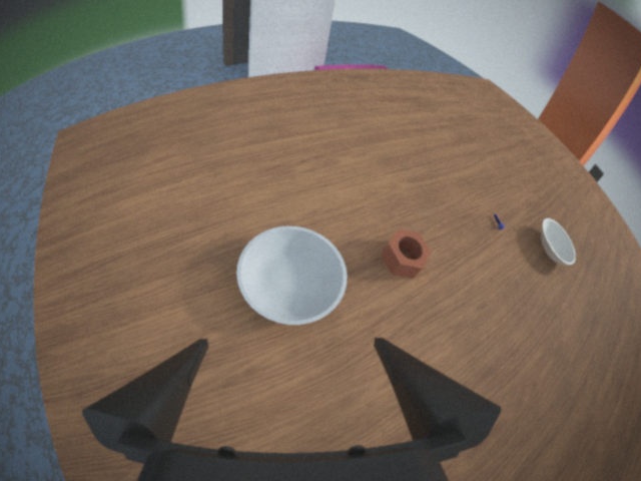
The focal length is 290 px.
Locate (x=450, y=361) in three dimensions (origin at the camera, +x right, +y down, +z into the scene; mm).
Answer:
(116, 104, 219)

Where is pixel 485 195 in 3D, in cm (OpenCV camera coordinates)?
(23.4, -6.2, 35.8)

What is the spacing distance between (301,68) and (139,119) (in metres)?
1.602

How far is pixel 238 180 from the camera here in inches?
11.37

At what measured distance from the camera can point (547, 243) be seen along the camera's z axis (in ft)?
1.002

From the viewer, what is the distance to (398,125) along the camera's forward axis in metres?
0.411

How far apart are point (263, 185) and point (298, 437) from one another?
23.5 cm

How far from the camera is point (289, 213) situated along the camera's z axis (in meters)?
0.276

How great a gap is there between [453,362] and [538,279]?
18.7 centimetres

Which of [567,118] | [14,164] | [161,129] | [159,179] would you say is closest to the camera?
[159,179]

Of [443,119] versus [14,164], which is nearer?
[443,119]

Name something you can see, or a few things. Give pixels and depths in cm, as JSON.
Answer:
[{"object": "bowl", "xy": [291, 275], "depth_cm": 23.5}, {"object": "bolt", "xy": [499, 222], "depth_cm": 32.4}, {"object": "nut", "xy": [412, 248], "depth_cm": 26.9}]

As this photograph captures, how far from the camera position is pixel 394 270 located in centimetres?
25.2

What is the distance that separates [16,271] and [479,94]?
211.3cm

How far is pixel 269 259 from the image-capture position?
23.9cm

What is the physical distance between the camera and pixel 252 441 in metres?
0.161

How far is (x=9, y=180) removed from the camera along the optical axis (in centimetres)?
116.1

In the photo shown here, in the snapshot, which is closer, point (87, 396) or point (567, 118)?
point (87, 396)
